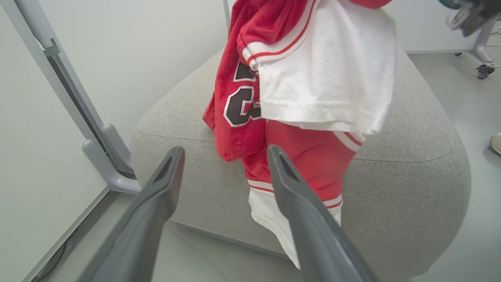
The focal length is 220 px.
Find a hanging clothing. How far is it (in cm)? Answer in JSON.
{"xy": [316, 72], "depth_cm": 17.2}
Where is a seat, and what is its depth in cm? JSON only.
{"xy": [413, 161], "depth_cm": 24.1}
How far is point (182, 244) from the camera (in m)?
0.559
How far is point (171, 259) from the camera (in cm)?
53.1
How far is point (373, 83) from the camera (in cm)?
16.0
